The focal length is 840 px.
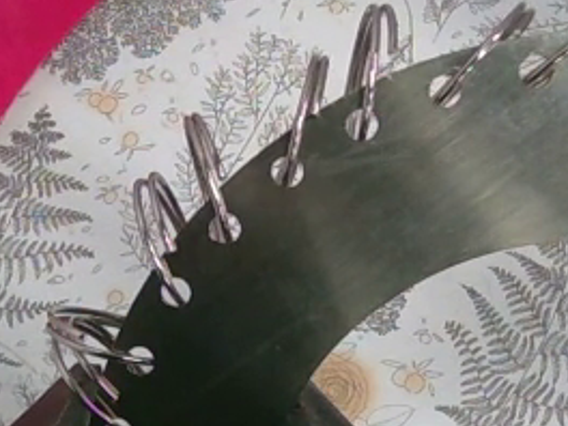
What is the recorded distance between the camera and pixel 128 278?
1.478 feet

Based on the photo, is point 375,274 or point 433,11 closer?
point 375,274

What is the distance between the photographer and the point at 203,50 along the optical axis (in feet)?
1.560

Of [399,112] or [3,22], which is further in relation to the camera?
[3,22]

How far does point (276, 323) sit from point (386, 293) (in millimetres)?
15

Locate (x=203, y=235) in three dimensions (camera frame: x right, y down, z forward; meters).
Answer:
(-0.011, 0.003, 0.112)

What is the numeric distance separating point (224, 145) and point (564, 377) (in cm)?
22.1

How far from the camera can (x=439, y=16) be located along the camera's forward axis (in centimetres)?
48.7

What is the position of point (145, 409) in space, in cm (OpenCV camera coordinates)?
(-1.9, 2.7, 11.3)

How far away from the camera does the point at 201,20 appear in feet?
1.570

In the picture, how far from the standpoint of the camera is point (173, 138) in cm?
46.6

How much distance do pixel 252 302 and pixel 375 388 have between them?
0.349 m

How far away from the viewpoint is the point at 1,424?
433mm

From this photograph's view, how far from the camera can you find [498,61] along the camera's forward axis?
110 millimetres

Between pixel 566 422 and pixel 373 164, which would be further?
pixel 566 422

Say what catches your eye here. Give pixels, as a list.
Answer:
- keyring (517,201)

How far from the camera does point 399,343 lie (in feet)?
1.487

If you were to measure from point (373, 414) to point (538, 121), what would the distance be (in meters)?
0.356
